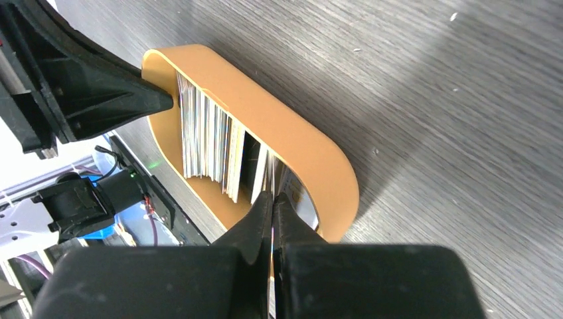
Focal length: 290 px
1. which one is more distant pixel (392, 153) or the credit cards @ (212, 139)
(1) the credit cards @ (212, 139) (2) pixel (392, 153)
1
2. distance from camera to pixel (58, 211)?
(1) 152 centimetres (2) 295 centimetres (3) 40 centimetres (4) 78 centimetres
3
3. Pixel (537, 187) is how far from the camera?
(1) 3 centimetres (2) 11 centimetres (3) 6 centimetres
2
